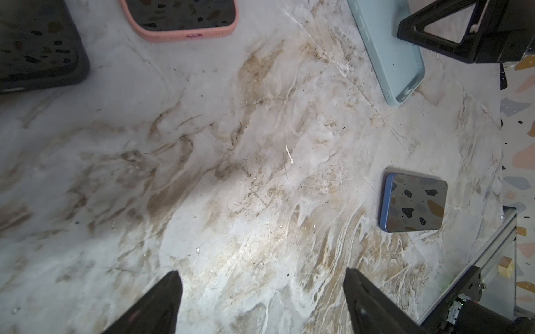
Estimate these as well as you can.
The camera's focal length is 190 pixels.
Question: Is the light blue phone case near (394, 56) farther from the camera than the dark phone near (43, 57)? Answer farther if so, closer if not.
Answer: Farther

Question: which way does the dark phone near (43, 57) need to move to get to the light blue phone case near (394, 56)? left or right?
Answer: Right

